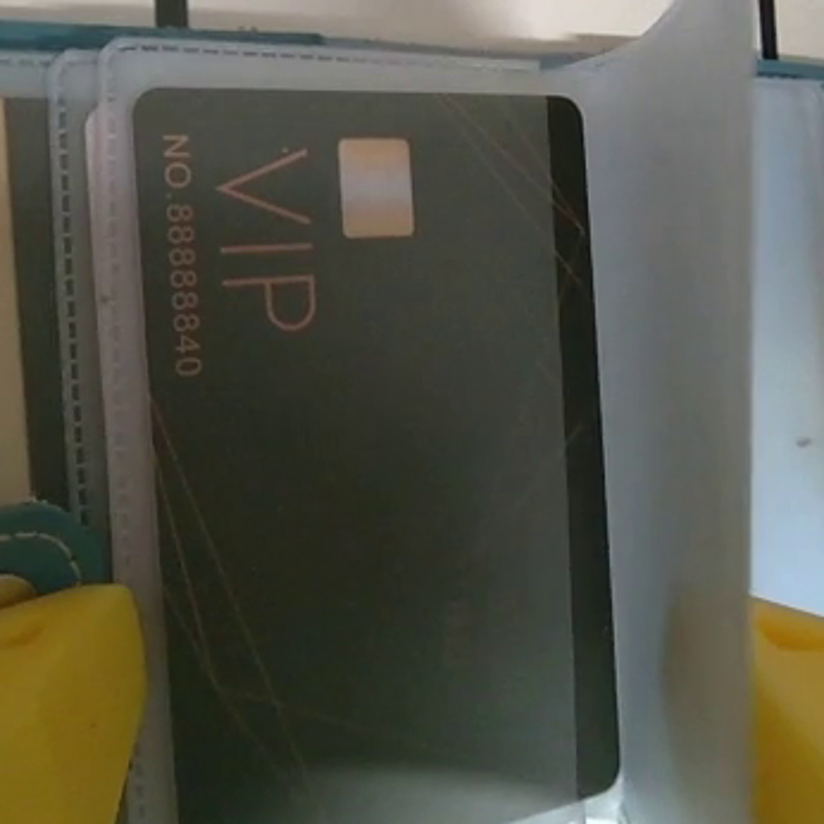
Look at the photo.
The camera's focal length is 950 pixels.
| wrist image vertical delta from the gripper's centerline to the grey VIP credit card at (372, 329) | Up 22 mm |
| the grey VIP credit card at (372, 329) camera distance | 104 mm |
